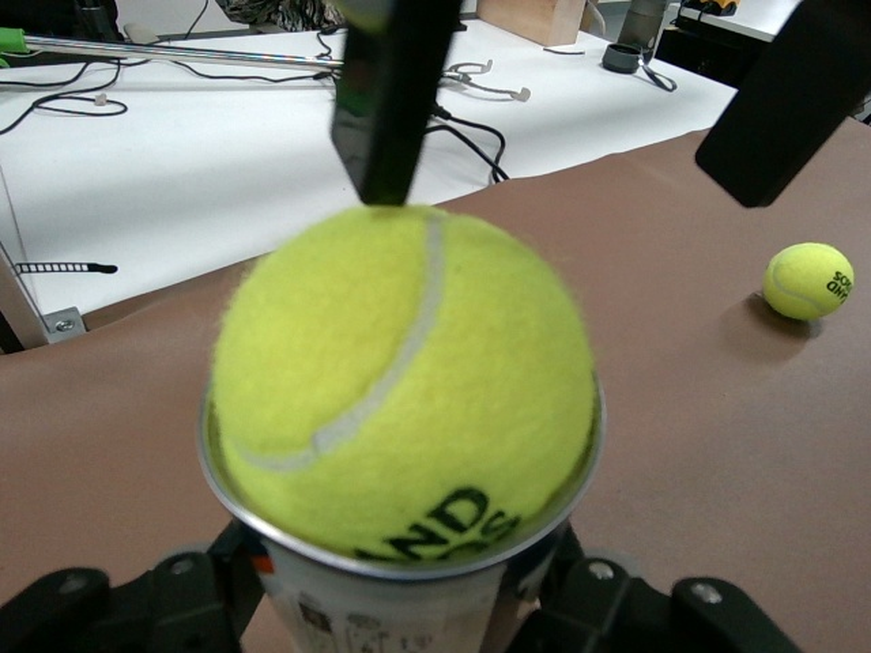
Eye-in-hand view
1. Were the yellow-green tennis ball at x=809, y=278 exchanged with an item placed at the very middle of the picture, in which direction, right or left, would the yellow-green tennis ball at x=809, y=278 be carried?
(A) left (B) right
(A)
2. A person stands across from the camera looking straight at it. To that person, is the yellow tennis ball at x=403, y=384 on the left or right side of the yellow-green tennis ball at x=809, y=278?
(A) left (B) right
(B)
3. Suppose one were moved onto the camera's line of sight to the other, both keeping their distances. Which of the yellow-green tennis ball at x=809, y=278 or the yellow tennis ball at x=403, y=384 would be blocked?
(A) the yellow tennis ball (B) the yellow-green tennis ball
(B)
